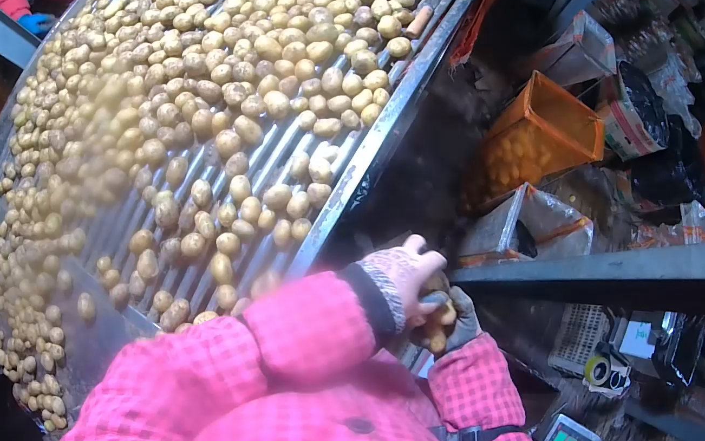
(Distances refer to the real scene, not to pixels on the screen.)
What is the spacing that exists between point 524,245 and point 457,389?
852 mm

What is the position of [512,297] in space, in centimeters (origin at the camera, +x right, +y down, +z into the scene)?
(75.5, 32.2, 140.8)

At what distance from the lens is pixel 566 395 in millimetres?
1272

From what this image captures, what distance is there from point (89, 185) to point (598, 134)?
1.356 m

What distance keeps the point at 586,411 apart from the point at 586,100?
60.41 inches

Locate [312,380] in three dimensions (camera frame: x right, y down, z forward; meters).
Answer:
(-0.037, 0.149, 0.287)

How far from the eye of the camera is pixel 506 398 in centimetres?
35.4

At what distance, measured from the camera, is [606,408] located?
1220 millimetres

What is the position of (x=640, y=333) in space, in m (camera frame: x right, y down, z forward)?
(1.104, 0.331, 0.856)

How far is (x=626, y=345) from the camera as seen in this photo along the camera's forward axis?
2.921 feet

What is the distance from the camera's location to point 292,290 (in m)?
0.320

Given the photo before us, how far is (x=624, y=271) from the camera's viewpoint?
35.8 centimetres

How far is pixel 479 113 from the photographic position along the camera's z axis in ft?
4.894

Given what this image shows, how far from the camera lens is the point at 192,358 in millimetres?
251

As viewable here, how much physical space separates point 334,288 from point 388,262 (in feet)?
0.235

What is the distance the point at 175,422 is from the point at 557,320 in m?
1.626

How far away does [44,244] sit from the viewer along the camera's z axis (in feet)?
1.545
